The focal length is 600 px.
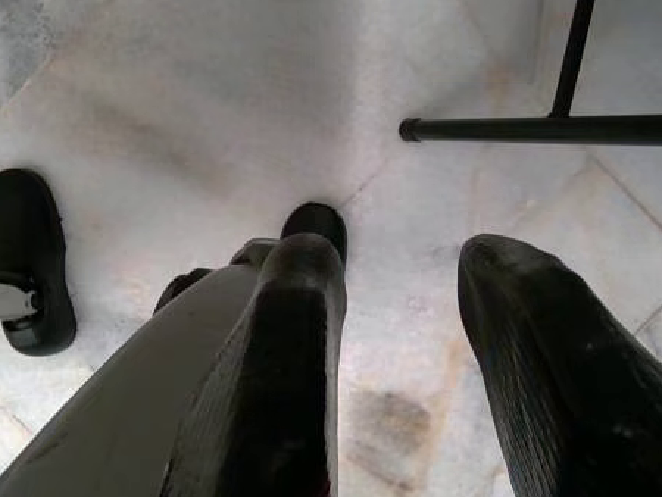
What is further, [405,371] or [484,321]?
[405,371]

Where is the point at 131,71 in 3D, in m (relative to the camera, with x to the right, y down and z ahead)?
(-0.207, -0.184, 0.604)

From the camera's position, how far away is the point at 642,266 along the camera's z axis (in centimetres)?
64.8

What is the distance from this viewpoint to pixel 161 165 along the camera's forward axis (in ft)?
2.026

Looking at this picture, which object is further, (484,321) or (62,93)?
(62,93)

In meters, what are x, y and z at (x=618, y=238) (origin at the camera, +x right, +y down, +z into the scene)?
(0.315, -0.011, 0.642)

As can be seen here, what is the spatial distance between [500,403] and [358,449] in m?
0.617

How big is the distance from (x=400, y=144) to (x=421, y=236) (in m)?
0.100

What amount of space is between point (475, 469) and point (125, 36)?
0.603 m

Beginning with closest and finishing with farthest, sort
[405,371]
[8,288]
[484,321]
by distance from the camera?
[484,321] < [8,288] < [405,371]

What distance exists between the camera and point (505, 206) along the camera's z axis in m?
0.632

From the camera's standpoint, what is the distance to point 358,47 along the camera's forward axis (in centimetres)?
60.0

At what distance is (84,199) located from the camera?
0.624 m

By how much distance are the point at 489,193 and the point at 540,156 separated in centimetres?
6.8

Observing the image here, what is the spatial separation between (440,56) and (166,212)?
1.084 feet

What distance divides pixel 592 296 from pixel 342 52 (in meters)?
0.567

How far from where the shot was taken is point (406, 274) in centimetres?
63.7

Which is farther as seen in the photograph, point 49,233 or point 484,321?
point 49,233

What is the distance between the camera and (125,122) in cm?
61.1

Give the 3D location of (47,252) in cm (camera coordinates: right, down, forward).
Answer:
(-29.3, 0.3, 61.2)

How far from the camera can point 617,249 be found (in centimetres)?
64.4

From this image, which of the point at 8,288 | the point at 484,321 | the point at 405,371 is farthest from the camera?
the point at 405,371

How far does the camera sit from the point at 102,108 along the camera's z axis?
609mm
